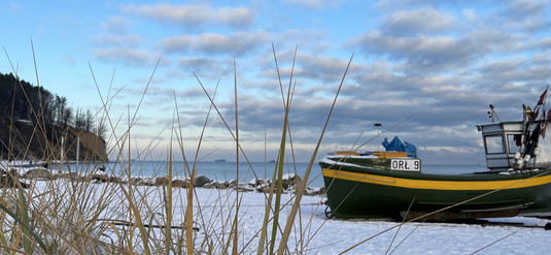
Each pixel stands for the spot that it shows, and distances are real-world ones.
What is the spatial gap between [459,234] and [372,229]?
151 cm

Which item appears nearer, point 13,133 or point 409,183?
point 13,133

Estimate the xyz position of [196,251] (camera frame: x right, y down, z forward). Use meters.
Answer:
(-0.25, 0.39, 1.61)

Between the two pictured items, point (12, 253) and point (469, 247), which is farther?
point (469, 247)

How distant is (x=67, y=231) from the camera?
1.41 meters

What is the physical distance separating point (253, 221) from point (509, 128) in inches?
297

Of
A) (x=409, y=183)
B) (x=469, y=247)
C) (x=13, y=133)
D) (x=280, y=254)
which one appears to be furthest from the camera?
(x=409, y=183)

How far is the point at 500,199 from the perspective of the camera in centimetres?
1228

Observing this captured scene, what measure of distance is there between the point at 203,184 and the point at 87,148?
2326 centimetres

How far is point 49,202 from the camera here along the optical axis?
5.59 ft

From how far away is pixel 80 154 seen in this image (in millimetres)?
2715

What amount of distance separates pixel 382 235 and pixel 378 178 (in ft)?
9.34

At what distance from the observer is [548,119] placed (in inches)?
524

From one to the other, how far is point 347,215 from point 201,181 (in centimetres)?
1472

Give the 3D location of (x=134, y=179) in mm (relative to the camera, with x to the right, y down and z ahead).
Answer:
(-665, 242, 2361)

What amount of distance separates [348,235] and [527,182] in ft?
19.3

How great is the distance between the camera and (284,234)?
0.93 m

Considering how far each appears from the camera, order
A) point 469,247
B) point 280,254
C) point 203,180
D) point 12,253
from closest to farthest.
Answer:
point 280,254, point 12,253, point 469,247, point 203,180

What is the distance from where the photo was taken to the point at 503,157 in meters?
13.6

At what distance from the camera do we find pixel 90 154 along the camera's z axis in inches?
96.6

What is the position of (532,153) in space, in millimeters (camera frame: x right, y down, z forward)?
(6393, 629, 13257)

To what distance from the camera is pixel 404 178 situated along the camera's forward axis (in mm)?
11374

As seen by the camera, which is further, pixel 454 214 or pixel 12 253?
pixel 454 214
